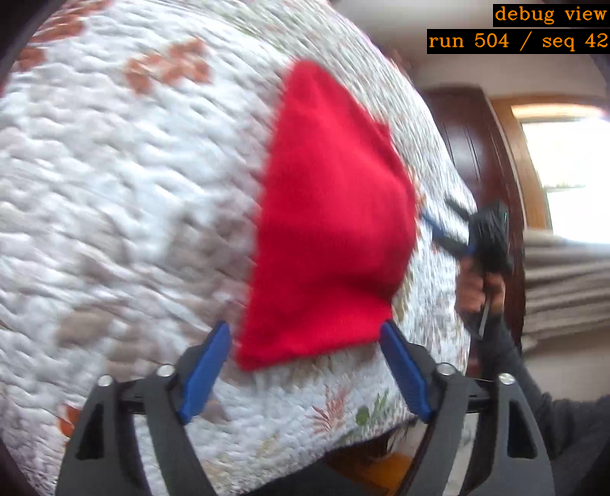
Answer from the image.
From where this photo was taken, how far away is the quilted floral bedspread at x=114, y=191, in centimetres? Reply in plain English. It's 9.8 cm away.
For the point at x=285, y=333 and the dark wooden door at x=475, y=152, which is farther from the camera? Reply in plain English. Probably the dark wooden door at x=475, y=152.
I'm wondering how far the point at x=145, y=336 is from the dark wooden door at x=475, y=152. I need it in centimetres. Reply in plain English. Roughly 157.1 cm in a straight line.
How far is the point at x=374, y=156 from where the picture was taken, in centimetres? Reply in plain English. 24.6 cm or so.
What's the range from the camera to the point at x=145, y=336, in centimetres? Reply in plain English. I'd estimate 11.2 cm.
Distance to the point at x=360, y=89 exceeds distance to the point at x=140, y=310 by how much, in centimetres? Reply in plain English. 12.8 cm behind.
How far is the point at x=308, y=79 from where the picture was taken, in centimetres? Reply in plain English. It's 17.8 cm away.
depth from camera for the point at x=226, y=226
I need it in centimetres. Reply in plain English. Approximately 15.1 cm.
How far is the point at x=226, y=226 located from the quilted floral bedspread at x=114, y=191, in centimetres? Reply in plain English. Looks like 8.1 cm.
